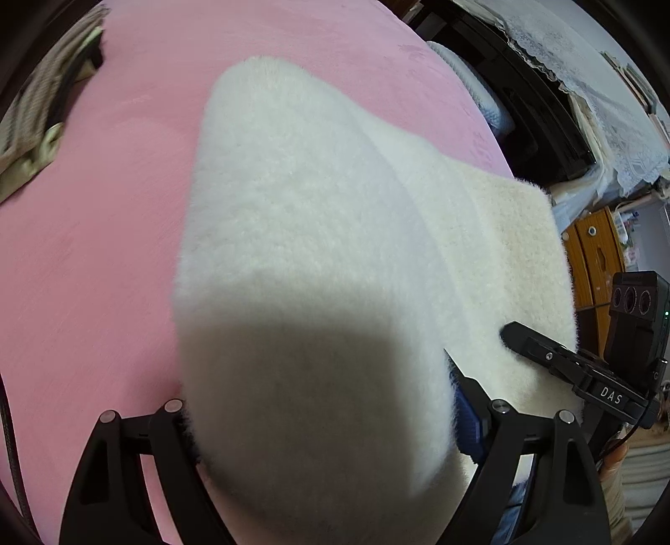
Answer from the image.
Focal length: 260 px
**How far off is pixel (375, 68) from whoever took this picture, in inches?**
Maybe 11.1 in.

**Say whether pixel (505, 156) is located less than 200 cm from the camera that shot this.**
yes

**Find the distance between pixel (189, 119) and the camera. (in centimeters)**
I'd estimate 15.8 cm.

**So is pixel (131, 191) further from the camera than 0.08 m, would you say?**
yes

